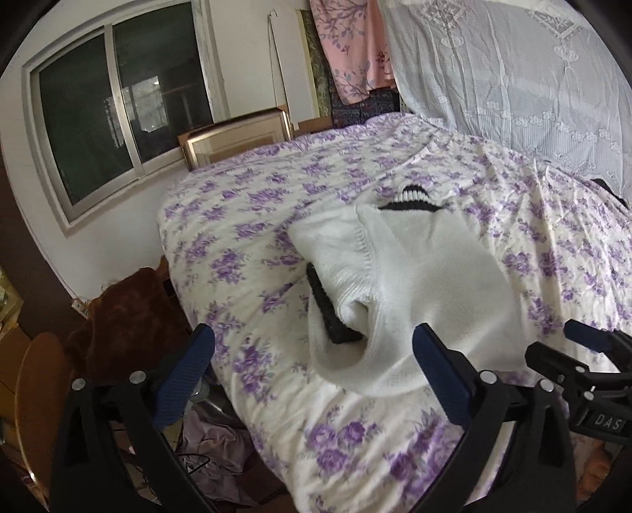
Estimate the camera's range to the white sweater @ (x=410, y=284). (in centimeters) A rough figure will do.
19 centimetres
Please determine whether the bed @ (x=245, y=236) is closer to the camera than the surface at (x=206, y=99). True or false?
True
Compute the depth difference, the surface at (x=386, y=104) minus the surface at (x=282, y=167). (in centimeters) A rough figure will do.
48 centimetres
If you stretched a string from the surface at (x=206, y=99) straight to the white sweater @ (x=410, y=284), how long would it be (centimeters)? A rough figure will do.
147 centimetres
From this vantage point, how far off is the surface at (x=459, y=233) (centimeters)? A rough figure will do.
22 centimetres
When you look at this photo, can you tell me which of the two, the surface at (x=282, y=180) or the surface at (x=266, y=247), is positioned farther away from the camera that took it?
The surface at (x=282, y=180)
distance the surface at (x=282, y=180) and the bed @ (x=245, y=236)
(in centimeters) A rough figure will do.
21 centimetres
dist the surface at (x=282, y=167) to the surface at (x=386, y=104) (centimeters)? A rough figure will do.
89 centimetres
